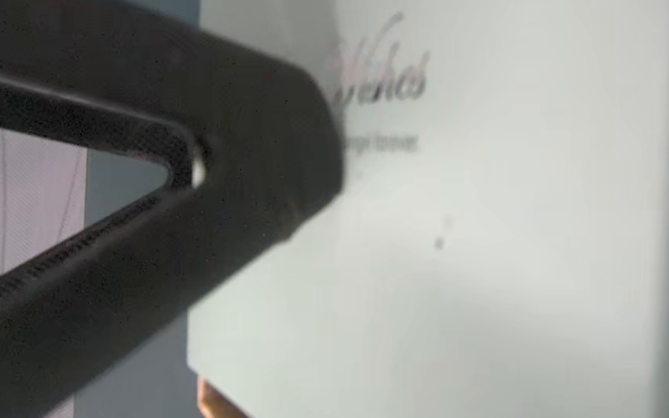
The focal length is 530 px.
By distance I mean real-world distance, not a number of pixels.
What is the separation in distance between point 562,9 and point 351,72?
0.03m

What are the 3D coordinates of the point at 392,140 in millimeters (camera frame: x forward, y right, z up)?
(57, 7, 7)

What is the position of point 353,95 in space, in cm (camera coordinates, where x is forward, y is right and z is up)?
(6.3, 0.3, 1.3)

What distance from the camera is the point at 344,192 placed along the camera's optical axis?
0.210 ft

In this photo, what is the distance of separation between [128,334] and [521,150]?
0.04 meters

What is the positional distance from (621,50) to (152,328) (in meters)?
0.05

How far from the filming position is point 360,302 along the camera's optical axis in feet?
0.20

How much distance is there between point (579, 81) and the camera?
0.136 ft

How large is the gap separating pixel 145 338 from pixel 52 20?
2.8 centimetres

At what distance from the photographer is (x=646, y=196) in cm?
3.7

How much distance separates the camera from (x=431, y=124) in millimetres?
53

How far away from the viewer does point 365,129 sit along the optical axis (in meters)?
0.06

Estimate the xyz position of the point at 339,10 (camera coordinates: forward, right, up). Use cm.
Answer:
(6.6, 0.1, 2.3)

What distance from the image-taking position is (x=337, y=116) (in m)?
0.07

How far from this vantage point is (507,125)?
0.05 meters

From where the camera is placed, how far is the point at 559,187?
4.2 cm

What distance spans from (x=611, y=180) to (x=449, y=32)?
22 millimetres
